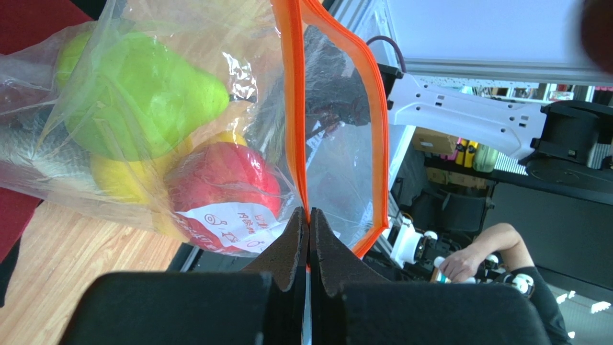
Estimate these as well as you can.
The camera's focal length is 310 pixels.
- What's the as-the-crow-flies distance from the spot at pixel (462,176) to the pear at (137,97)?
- 13.7 feet
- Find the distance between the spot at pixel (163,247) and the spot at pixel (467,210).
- 10.1 feet
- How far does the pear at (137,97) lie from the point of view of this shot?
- 0.6 feet
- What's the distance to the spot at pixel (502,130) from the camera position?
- 1.3 feet
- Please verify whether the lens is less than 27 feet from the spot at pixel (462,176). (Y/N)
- Y
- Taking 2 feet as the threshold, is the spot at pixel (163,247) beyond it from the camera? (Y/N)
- N
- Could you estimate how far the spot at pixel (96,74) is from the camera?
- 0.6 feet
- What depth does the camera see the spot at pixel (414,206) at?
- 9.8 feet
